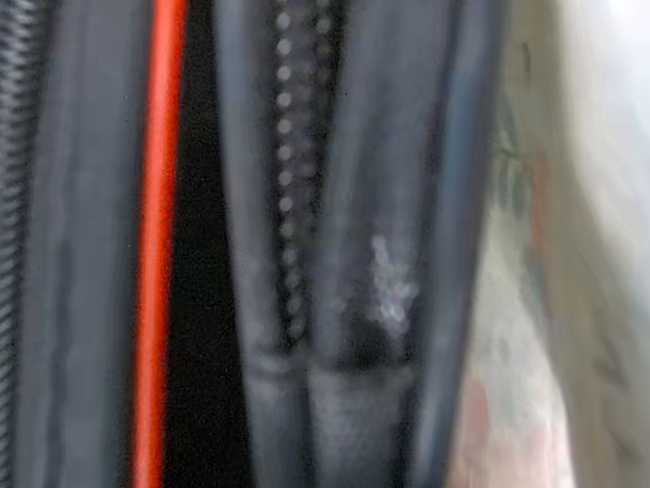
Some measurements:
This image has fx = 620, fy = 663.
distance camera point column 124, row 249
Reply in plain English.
Point column 124, row 249 lies at roughly 7.3 cm from the camera.
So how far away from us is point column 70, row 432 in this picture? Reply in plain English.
The image puts point column 70, row 432 at a depth of 7.6 cm.
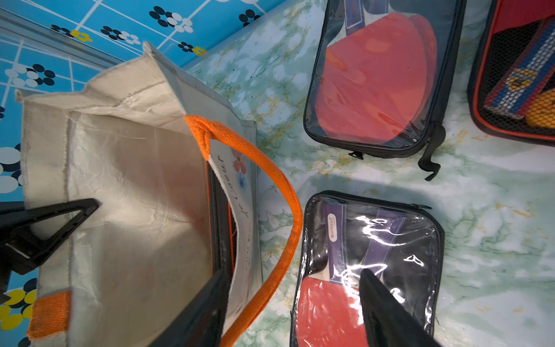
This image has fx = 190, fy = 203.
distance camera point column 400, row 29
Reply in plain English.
Point column 400, row 29 lies at roughly 24.7 cm from the camera.
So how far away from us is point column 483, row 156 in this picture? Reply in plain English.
The image puts point column 483, row 156 at a depth of 21.5 cm.
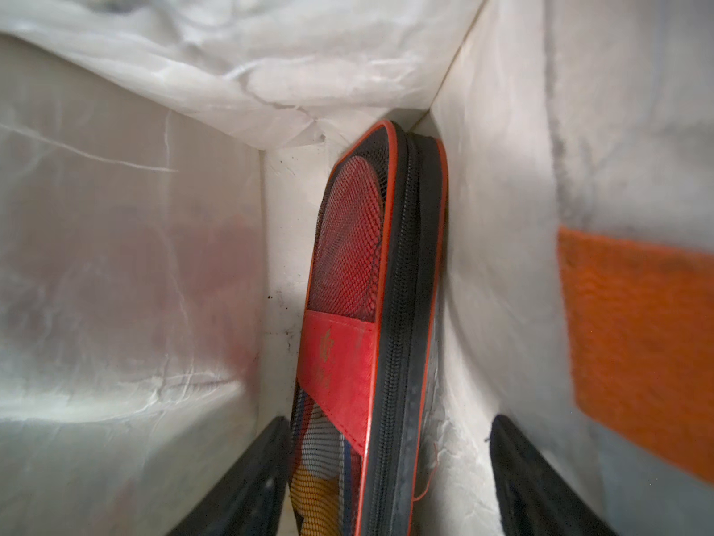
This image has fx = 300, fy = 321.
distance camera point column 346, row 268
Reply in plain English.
Point column 346, row 268 lies at roughly 17.2 cm from the camera.
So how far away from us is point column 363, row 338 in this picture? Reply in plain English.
The image puts point column 363, row 338 at a depth of 14.7 cm.
